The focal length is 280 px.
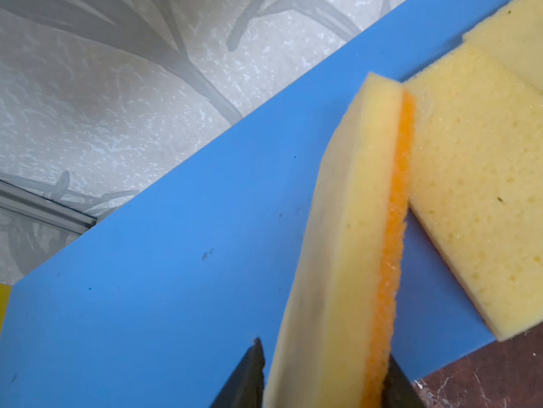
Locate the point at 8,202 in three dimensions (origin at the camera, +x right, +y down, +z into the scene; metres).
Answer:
(-0.416, -0.002, 0.532)

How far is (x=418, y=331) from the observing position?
11.2 cm

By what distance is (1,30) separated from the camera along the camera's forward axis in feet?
1.101

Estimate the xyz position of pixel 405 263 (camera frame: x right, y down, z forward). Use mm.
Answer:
(64, 26, 124)

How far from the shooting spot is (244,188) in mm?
204

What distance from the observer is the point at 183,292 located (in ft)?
0.641

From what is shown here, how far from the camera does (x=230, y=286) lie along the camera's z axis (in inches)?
6.97

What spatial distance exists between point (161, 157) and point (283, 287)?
1.316ft

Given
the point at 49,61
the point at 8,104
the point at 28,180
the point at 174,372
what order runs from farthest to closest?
the point at 28,180
the point at 8,104
the point at 49,61
the point at 174,372

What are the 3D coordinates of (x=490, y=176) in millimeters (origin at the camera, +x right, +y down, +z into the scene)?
(89, -10, 101)

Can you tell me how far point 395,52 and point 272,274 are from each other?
0.520 feet

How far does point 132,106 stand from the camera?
0.414 meters

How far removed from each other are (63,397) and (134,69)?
31.4cm

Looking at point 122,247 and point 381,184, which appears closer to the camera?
point 381,184

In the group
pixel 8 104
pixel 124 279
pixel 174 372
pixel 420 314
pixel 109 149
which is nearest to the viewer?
pixel 420 314

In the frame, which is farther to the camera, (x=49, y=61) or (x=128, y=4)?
(x=49, y=61)

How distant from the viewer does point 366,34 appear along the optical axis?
20.2 centimetres

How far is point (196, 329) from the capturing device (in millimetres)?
178

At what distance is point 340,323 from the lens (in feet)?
0.255

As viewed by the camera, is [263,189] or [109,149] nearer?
[263,189]

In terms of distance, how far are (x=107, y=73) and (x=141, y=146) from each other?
11.8 centimetres

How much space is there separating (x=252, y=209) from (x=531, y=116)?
155 millimetres

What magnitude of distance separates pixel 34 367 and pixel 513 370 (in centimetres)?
36.3
